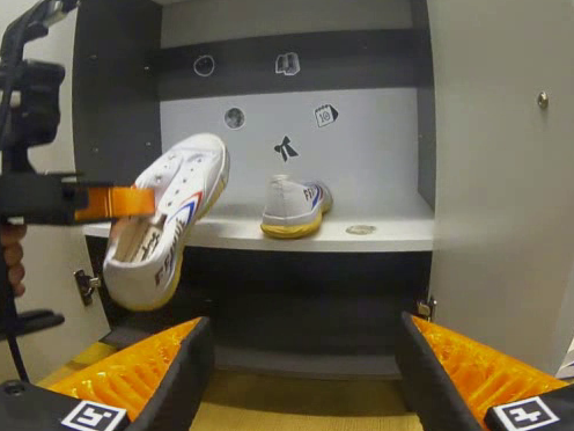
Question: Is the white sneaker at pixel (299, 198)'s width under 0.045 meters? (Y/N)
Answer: N

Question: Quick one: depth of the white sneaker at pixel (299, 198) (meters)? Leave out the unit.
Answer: 0.40

